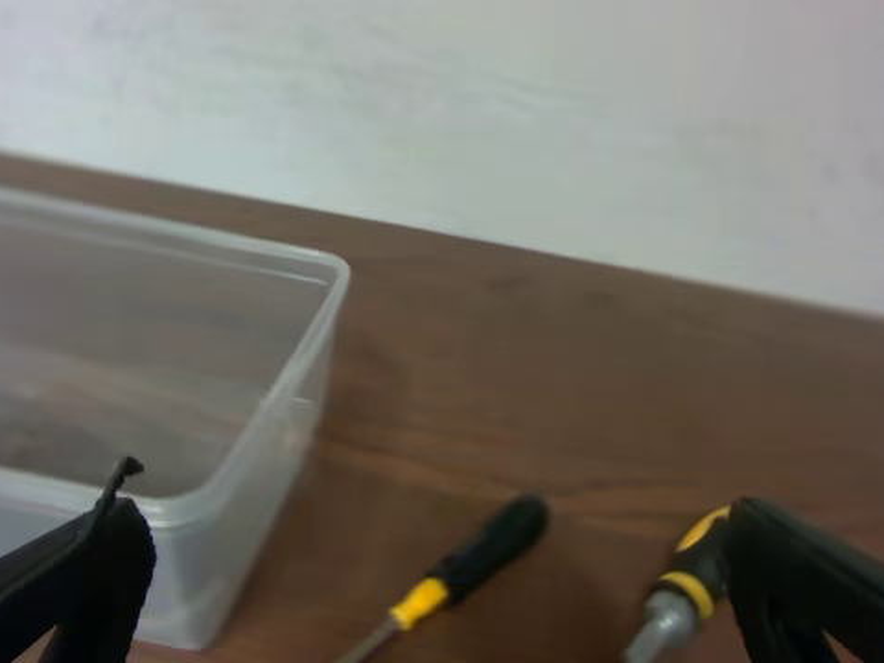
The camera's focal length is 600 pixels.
For the container @ column 78, row 334 versus the silver shaft @ column 389, row 627 in the camera frame, the vertical direction is up.
If the silver shaft @ column 389, row 627 were picked up and set down at the container @ column 78, row 334, it would have traveled across the image to the left.
